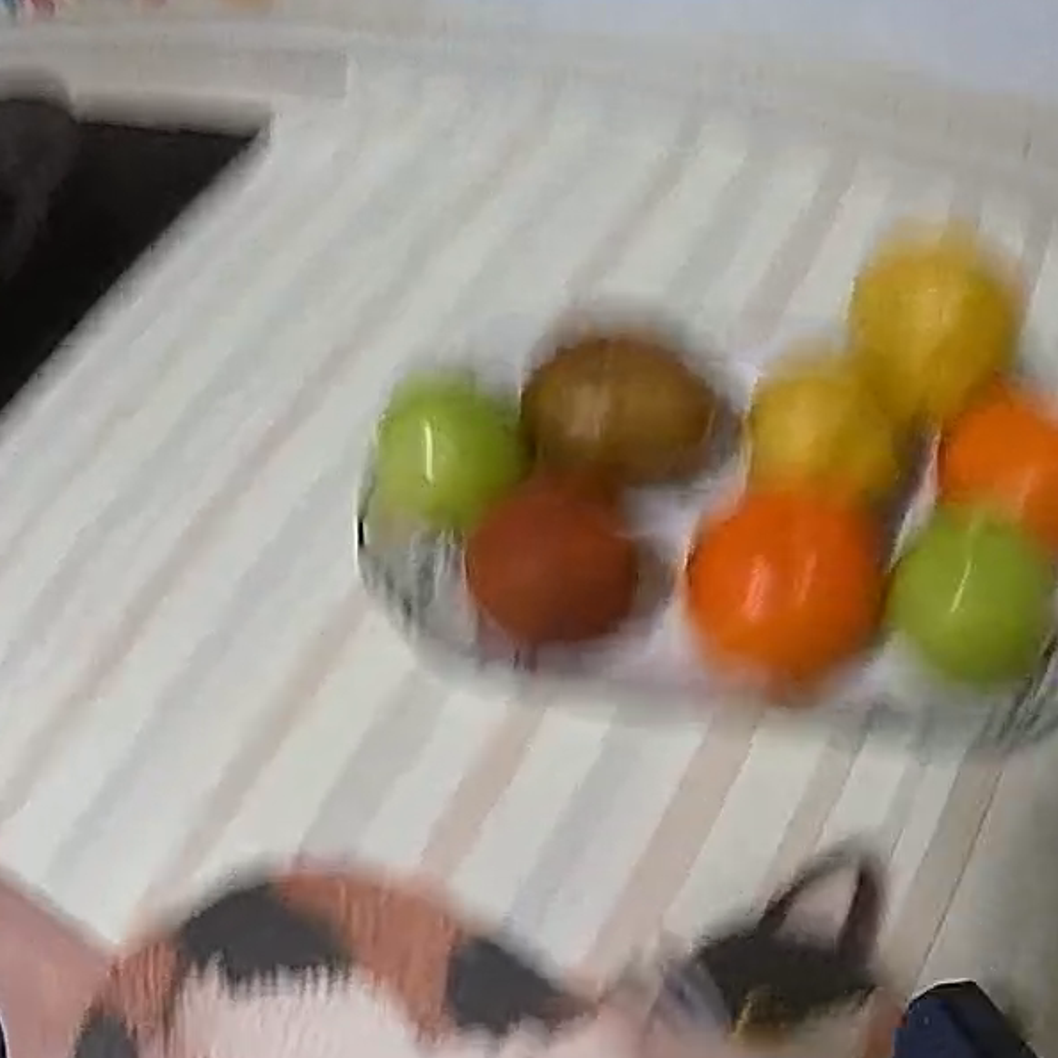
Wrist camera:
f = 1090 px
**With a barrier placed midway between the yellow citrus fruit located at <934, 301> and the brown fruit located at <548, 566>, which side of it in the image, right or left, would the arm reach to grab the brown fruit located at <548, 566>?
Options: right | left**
left

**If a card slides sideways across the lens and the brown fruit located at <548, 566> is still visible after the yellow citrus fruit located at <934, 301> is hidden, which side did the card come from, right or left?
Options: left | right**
right

